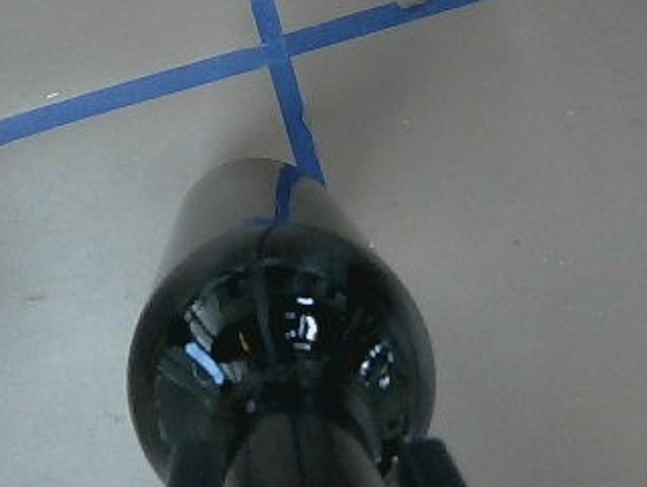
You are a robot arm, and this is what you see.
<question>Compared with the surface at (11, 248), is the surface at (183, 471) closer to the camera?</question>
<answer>yes</answer>
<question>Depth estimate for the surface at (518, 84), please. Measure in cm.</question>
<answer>39.5 cm</answer>
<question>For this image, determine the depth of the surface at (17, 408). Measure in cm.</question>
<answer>41.1 cm</answer>
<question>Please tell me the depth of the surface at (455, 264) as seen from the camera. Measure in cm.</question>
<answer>41.0 cm</answer>
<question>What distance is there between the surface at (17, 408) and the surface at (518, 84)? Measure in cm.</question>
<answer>25.7 cm</answer>
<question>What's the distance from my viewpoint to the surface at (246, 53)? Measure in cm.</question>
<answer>38.5 cm</answer>
